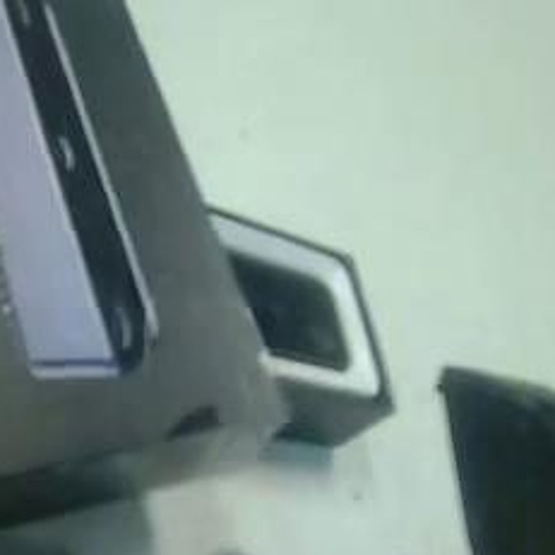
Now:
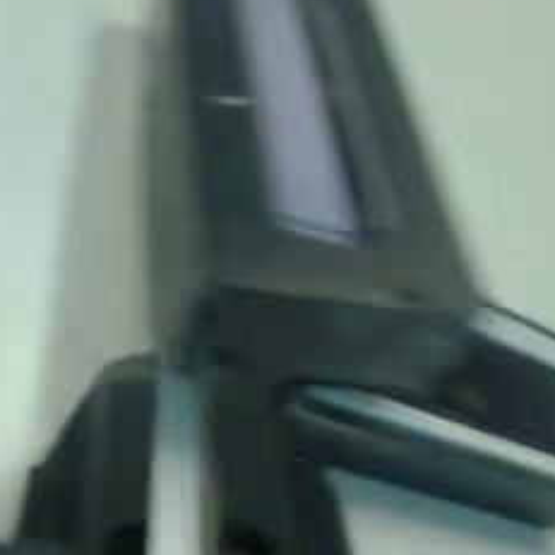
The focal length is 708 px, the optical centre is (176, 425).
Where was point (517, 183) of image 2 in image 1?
[286, 106]
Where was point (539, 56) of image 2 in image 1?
out of view
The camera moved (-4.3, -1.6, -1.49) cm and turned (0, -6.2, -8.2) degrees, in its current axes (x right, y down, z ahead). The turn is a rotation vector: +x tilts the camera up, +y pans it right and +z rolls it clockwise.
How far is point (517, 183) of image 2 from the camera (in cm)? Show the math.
In image 1: (286, 106)
Lens distortion: small
With the camera's turn undone = (286, 106) rotated by (0, 6.2, 8.2) degrees = (412, 123)
Shift in x = 412 - 517 = -105 px
Pixels from centre = 412 - 176 = 236 px
Depth = (focal length * move right - pixels from centre * move ahead) / shift = (708 * (-4.3) - 236 * (-1.49)) / (-105) = (-3044.4 - (-351.64)) / (-105) = -2692.76 / (-105) = 25.6 cm
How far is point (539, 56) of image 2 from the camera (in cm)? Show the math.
In image 1: out of view, so can't triangulate
Estimated depth ≈ 30.7 cm
